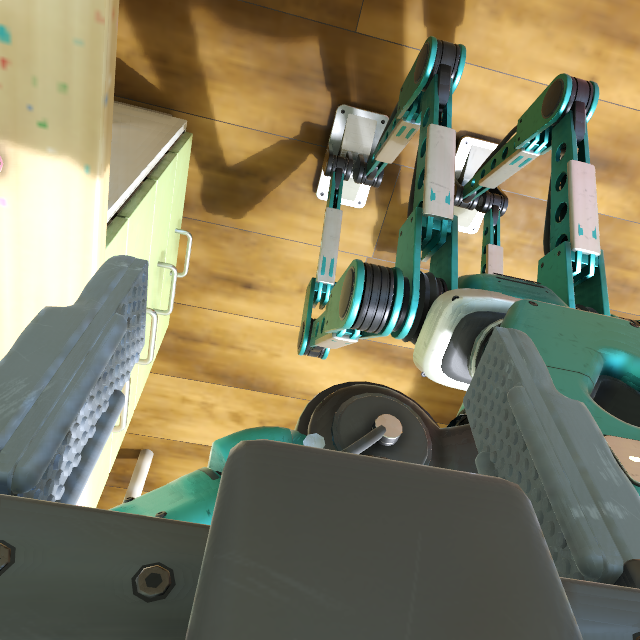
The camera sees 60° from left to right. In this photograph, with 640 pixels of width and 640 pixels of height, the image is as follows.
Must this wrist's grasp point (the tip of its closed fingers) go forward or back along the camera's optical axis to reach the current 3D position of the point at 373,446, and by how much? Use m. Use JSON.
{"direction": "forward", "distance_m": 0.138}

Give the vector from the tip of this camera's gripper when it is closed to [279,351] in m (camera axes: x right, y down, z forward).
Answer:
(-0.108, 0.080, 1.343)

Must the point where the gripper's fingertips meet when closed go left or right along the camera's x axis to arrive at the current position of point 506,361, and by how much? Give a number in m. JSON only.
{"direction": "right", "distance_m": 0.049}

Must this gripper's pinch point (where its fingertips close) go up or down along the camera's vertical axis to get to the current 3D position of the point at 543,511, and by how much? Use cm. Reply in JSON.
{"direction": "down", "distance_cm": 3.5}

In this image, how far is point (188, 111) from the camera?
1184 millimetres

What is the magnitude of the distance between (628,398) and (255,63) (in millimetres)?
976

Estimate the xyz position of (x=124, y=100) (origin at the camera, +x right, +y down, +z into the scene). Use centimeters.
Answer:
(-40.9, -45.9, 116.9)

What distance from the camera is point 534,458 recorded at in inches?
4.55

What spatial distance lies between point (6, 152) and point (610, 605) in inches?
20.31

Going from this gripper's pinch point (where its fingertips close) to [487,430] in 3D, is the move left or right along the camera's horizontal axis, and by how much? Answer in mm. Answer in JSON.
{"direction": "right", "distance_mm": 45}

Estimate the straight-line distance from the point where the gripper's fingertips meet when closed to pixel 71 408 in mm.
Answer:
74

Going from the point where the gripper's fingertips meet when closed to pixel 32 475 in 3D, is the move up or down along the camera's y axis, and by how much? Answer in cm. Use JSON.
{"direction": "down", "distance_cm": 2.0}

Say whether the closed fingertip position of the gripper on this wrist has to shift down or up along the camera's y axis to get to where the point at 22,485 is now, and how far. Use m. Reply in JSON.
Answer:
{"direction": "down", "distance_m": 0.021}

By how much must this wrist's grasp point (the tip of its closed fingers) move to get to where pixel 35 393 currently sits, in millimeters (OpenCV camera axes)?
(-48, 8, -61)

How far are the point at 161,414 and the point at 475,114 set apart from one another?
3.721 feet

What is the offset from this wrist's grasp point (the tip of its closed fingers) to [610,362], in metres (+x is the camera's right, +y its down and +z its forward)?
(0.245, 0.031, 0.312)

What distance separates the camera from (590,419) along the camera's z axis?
0.410 feet

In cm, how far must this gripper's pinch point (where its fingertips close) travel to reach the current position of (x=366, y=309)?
47.7

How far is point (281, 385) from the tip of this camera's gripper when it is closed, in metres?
1.416

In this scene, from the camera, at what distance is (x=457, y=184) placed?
117.9 cm
